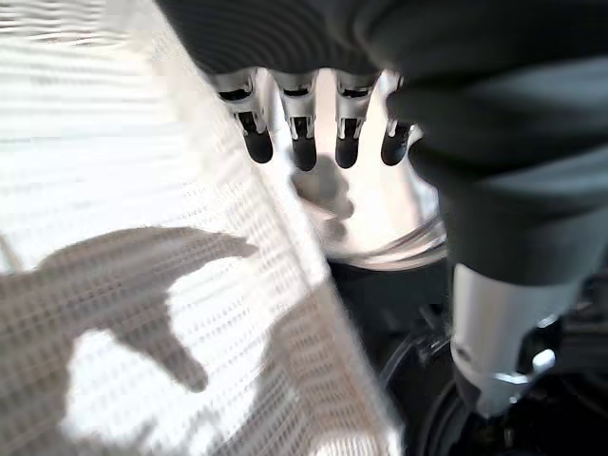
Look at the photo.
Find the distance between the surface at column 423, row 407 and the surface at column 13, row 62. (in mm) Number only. 495
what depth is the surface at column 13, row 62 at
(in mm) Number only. 204
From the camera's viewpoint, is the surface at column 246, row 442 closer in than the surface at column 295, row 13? no
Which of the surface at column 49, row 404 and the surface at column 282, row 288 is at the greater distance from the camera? surface at column 282, row 288
